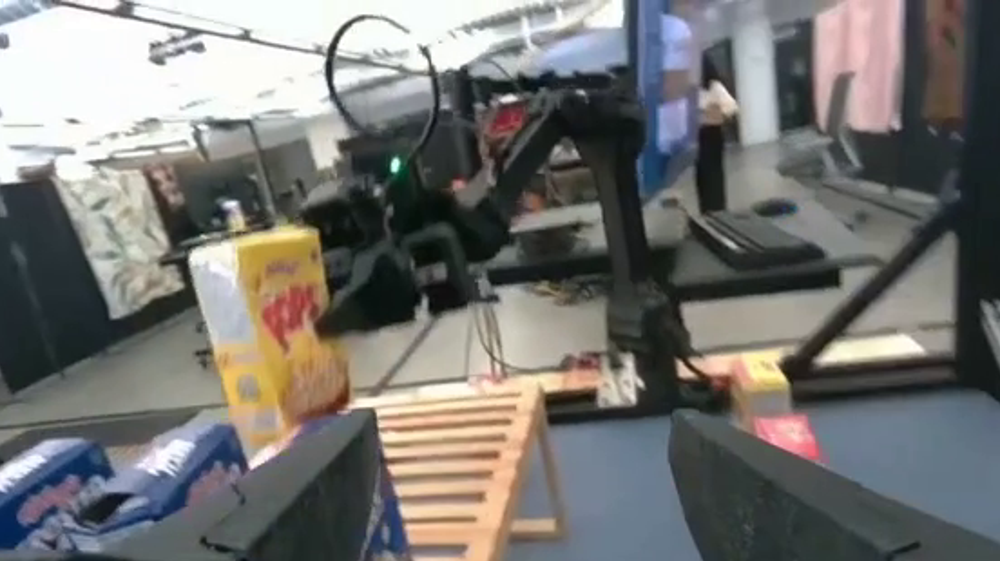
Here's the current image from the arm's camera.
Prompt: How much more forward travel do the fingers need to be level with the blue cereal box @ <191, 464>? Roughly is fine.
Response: 13 centimeters

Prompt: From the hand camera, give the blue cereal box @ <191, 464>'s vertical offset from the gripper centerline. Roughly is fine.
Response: 9 centimeters down

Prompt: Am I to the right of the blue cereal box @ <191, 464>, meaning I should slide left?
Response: yes

